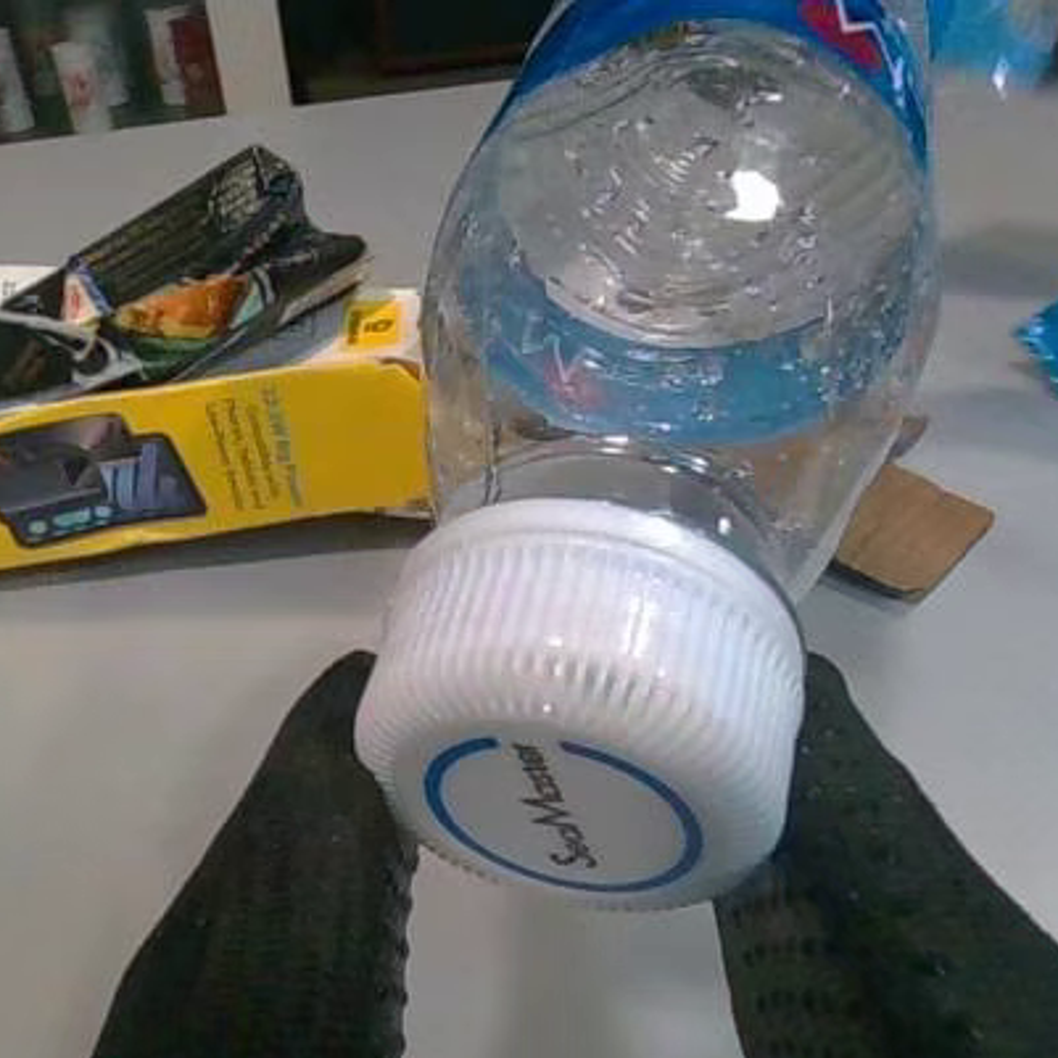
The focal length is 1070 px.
Width of the ribbed white cap at column 584, row 697 please. Answer in a sentence. -> Edge to edge, the ribbed white cap at column 584, row 697 spans 2.8 cm.
how far between the bottle at column 684, row 291 and the ribbed white cap at column 584, row 697
Answer in a sentence. -> The estimated distance from the ribbed white cap at column 584, row 697 to the bottle at column 684, row 291 is 5.3 cm.
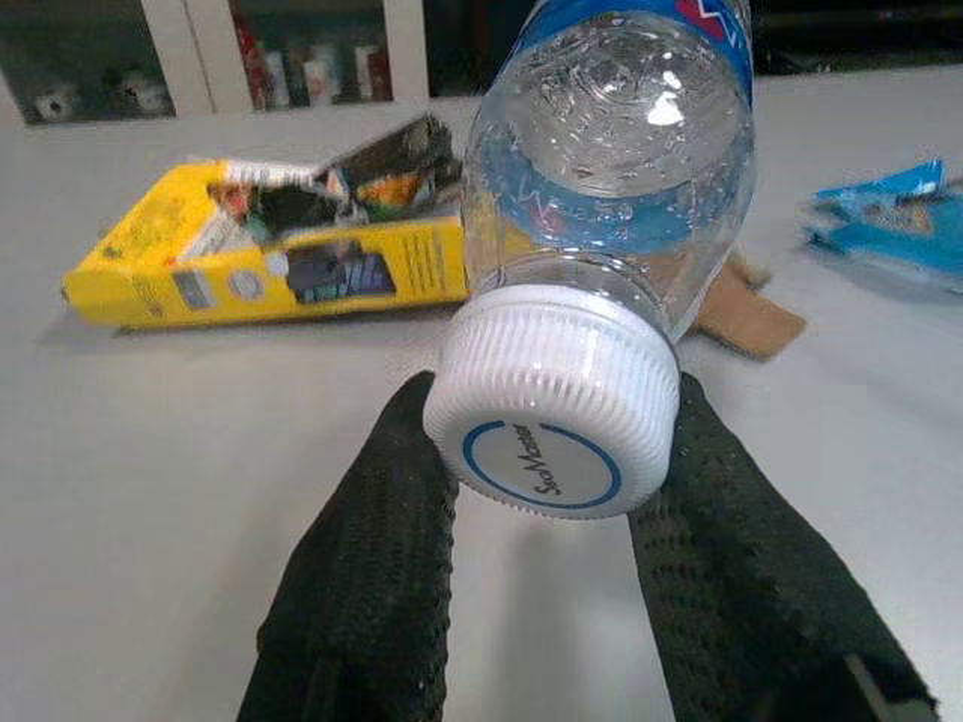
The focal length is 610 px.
how far between the bottle at column 610, row 173 and the ribbed white cap at column 552, row 402
Answer in a sentence. -> The estimated distance from the ribbed white cap at column 552, row 402 to the bottle at column 610, row 173 is 5.1 cm.
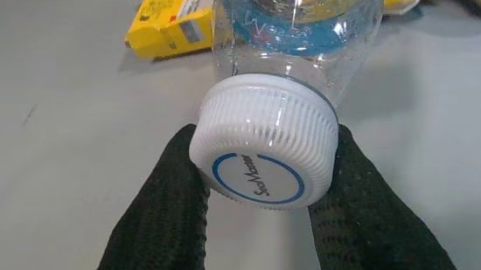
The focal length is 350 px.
how far between the bottle at column 298, row 0 and the ribbed white cap at column 265, row 140
Answer in a sentence. -> The estimated distance from the ribbed white cap at column 265, row 140 to the bottle at column 298, row 0 is 5.4 cm.
